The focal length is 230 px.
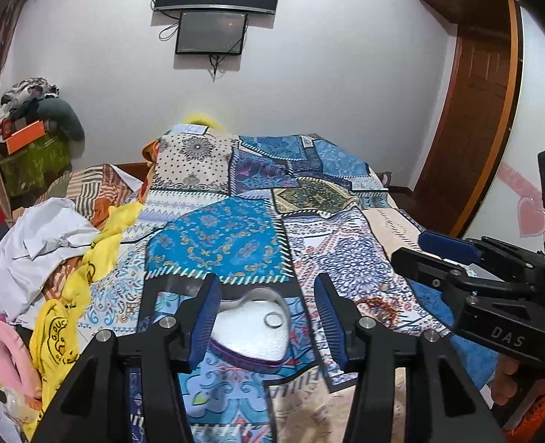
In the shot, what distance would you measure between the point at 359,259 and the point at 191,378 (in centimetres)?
26.8

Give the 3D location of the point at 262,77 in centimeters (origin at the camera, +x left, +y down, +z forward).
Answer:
(6.2, -91.9, 124.6)

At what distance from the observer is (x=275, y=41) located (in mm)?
1099

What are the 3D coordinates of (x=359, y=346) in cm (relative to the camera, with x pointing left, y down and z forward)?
(-3.1, 4.5, 6.8)

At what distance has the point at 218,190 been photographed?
58.8cm

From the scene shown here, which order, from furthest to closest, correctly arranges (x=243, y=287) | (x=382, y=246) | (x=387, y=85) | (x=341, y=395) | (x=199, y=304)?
(x=387, y=85)
(x=382, y=246)
(x=243, y=287)
(x=341, y=395)
(x=199, y=304)

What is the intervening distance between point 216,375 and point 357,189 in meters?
0.66

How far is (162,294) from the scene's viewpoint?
0.25 m

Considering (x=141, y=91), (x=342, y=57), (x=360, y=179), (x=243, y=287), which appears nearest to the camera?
(x=243, y=287)

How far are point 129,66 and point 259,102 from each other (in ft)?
3.00

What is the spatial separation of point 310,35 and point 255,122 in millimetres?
739

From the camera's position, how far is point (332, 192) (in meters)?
0.60

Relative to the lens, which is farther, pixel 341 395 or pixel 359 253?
pixel 359 253

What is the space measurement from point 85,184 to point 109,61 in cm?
89.3

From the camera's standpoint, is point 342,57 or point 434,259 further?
point 342,57

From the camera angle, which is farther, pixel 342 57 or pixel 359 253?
pixel 342 57

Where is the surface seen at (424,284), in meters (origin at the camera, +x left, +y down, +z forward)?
(-0.092, 0.038, 0.111)

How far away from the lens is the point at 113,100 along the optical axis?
104.9cm

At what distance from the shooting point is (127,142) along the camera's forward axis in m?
1.25

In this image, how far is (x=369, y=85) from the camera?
4.573 feet

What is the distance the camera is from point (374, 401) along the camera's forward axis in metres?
0.04

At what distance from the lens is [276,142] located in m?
0.89

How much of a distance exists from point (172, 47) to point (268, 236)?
1.36 m
